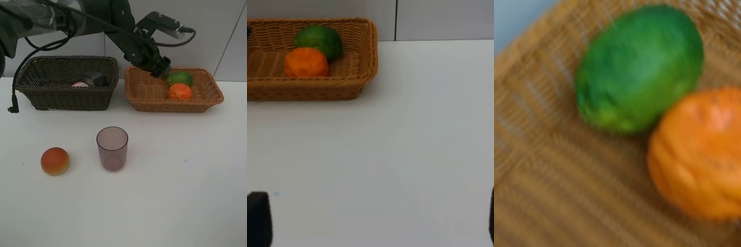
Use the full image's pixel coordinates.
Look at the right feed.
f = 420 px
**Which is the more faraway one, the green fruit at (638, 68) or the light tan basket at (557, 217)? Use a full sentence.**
Looking at the green fruit at (638, 68) and the light tan basket at (557, 217), the one further back is the light tan basket.

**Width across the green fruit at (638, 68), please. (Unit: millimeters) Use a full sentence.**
A grasp on the green fruit at (638, 68) requires a jaw opening of about 55 millimeters.

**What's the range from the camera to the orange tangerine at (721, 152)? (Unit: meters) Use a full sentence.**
Seen from the camera, the orange tangerine at (721, 152) lies at a depth of 0.202 meters.

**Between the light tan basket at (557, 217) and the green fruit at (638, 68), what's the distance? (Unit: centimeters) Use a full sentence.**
The Euclidean distance from the light tan basket at (557, 217) to the green fruit at (638, 68) measures 9.9 centimeters.

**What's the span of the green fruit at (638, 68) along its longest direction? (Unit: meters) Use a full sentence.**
The maximum extent of the green fruit at (638, 68) is roughly 0.079 meters.

